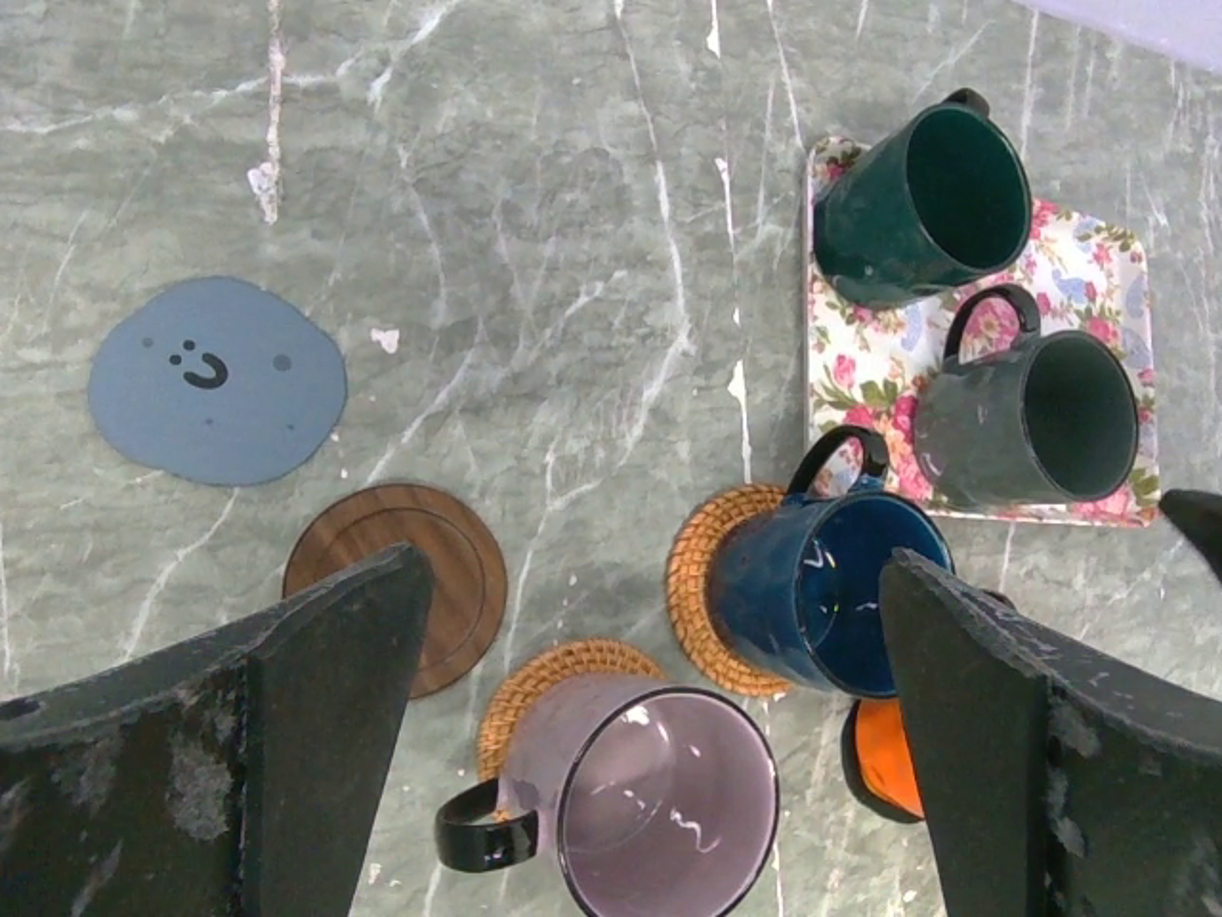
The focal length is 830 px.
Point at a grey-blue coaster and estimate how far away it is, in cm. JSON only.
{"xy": [216, 371], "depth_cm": 32.6}
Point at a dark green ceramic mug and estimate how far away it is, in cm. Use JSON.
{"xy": [896, 234], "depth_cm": 40.9}
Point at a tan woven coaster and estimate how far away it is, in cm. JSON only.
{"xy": [743, 501], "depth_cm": 42.7}
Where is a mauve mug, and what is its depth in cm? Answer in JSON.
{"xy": [636, 793], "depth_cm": 37.0}
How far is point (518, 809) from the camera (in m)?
0.31
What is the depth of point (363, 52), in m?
0.37
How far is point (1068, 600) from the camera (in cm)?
53.9
